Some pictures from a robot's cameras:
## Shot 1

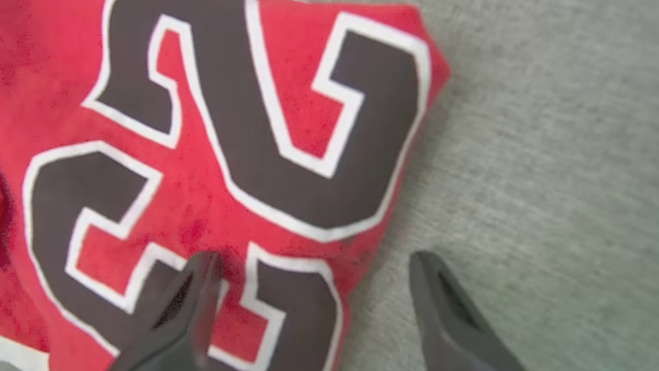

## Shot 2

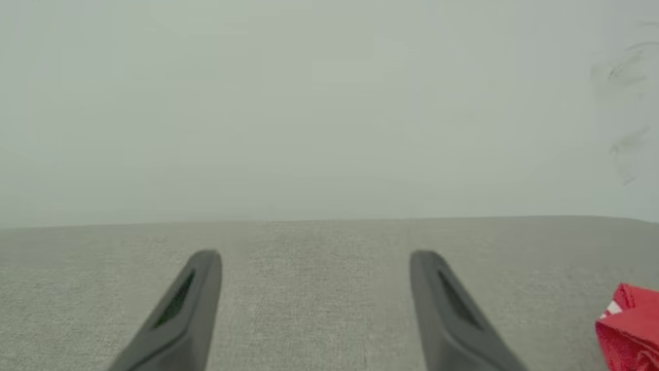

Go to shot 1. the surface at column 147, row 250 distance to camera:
106 millimetres
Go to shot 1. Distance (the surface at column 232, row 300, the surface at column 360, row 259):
30 millimetres
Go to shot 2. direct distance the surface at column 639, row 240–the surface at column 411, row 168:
291 millimetres
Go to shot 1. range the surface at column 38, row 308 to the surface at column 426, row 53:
135 millimetres
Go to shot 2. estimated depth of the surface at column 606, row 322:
285 millimetres
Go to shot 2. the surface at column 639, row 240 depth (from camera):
449 millimetres
